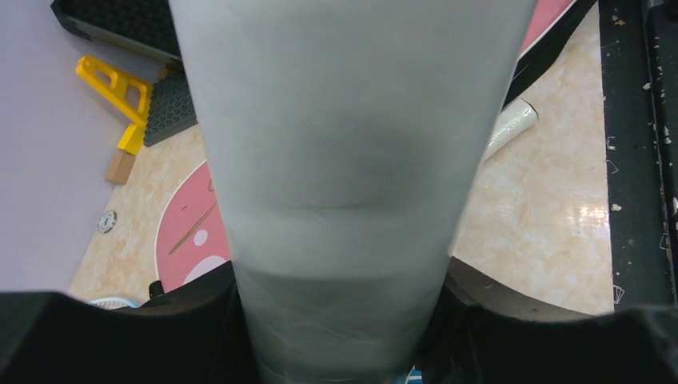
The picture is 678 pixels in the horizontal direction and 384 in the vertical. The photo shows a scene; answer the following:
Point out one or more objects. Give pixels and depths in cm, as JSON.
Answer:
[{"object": "tabletop", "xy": [552, 217], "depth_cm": 30.5}, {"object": "tube", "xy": [344, 160], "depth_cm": 5.5}]

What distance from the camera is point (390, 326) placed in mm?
82

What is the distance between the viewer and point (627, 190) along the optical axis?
29.3 cm

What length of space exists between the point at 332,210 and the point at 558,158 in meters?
0.333

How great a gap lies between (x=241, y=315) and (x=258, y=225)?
39mm

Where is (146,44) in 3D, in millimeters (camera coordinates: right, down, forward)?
(-306, -229, 528)

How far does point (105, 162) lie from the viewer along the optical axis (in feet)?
1.932

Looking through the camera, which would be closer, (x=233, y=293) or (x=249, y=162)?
(x=249, y=162)

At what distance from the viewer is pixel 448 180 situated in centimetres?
6.2

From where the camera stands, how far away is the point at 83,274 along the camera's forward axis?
21.33 inches

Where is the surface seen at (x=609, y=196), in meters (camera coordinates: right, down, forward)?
(0.230, 0.004, 0.297)

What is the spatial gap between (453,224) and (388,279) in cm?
1.8

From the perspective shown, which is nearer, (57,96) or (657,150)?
(657,150)

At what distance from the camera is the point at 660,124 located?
11.81 inches

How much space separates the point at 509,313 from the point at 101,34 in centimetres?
66.0

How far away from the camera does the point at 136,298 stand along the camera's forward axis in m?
0.474

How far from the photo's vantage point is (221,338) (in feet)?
0.266

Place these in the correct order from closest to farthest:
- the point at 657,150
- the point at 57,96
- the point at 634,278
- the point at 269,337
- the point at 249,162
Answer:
the point at 249,162
the point at 269,337
the point at 634,278
the point at 657,150
the point at 57,96
